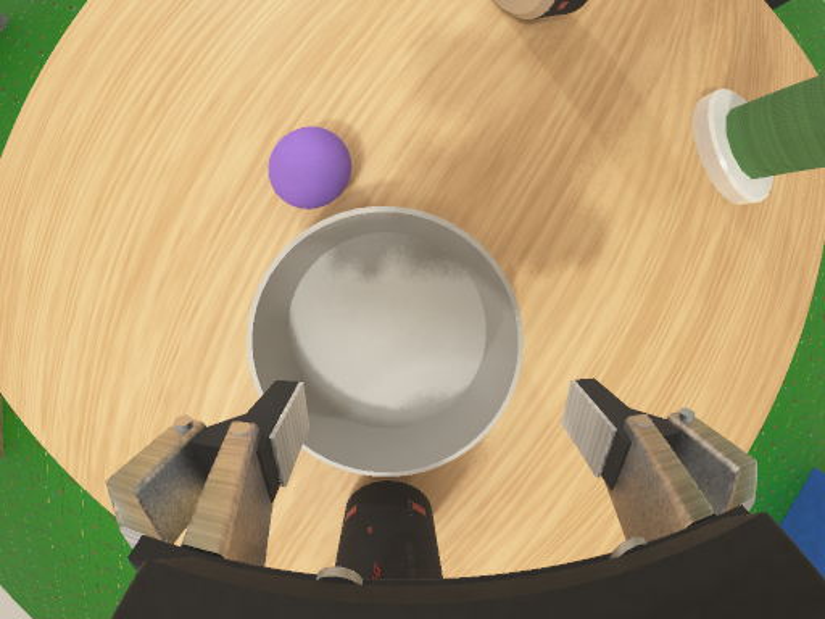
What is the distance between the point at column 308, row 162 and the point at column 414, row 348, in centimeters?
10 centimeters
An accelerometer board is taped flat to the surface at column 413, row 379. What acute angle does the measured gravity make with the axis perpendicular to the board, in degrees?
0°
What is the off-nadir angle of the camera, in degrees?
7°
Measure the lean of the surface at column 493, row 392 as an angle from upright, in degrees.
5°
